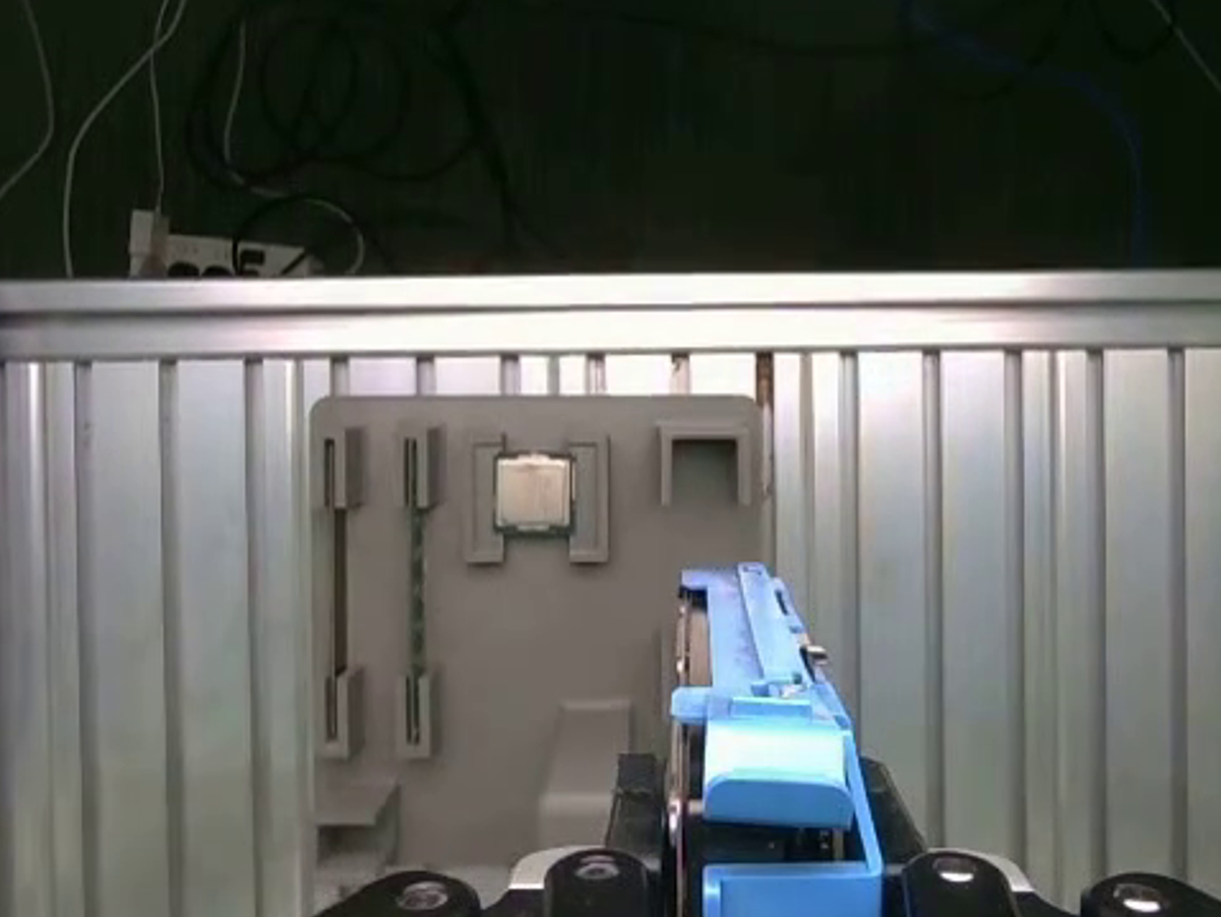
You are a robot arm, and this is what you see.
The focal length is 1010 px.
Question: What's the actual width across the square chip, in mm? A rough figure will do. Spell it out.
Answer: thirty-three millimetres

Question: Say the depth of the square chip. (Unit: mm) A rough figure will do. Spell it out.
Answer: four hundred fifty-six millimetres

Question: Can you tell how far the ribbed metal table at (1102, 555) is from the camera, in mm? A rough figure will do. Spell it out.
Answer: four hundred eighty-six millimetres

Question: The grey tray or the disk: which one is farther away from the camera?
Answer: the grey tray

